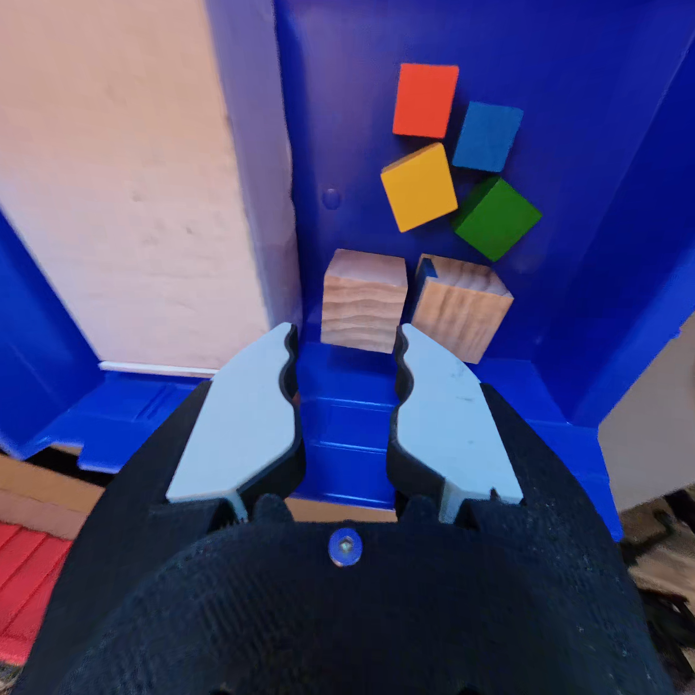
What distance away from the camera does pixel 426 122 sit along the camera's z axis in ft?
0.365

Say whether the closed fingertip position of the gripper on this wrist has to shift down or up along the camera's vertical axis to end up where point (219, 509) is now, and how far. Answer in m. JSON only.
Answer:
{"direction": "down", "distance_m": 0.042}

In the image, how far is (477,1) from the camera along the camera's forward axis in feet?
0.345

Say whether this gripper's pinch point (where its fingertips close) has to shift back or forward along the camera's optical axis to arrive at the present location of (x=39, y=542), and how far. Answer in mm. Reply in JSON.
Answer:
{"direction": "forward", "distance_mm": 221}

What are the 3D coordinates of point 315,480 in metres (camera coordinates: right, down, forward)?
(-0.015, 0.061, 0.134)

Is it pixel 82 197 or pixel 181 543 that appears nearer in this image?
pixel 181 543

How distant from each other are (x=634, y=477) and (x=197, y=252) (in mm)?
362

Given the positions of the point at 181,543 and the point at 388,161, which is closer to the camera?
the point at 181,543

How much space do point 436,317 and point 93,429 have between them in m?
0.185

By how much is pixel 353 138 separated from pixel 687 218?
0.132 meters

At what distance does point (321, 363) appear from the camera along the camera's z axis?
0.187 m

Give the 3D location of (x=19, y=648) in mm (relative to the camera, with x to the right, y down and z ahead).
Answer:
(-335, 307, 297)

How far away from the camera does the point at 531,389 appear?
174 mm

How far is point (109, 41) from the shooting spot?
8.4 centimetres

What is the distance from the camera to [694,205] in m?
0.101

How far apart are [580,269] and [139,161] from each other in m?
0.203

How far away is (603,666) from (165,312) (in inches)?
6.64

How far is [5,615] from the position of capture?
317 mm

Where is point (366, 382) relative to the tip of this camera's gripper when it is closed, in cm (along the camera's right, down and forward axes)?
(1.2, 3.0, 3.2)

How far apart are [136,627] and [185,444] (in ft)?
0.118

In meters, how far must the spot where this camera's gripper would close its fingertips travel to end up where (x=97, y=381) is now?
0.156

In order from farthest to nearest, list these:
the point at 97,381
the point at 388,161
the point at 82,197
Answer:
1. the point at 97,381
2. the point at 388,161
3. the point at 82,197

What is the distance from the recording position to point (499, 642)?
4.0 centimetres

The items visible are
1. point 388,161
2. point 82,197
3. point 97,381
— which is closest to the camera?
point 82,197

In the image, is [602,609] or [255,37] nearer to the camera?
[602,609]

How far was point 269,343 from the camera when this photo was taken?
0.111m

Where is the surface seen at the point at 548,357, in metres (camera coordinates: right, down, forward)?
(0.120, 0.006, 0.175)
